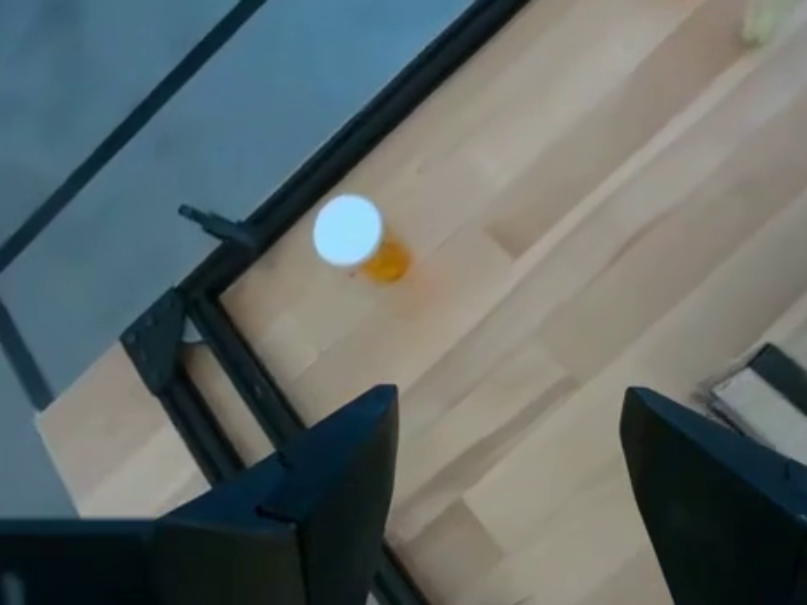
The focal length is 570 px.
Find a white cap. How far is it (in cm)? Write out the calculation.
Position in the image: (348, 218)
Endpoints: (347, 195), (347, 265)
Span in pixels = 265 - 195 = 70 px
Real span: about 4.5 cm
Distance = focal length * real span / span in pixels = 570 * 4.5 / 70 = 36.6 cm
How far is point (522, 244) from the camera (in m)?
0.390
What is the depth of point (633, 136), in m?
0.383
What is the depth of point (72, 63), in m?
1.774
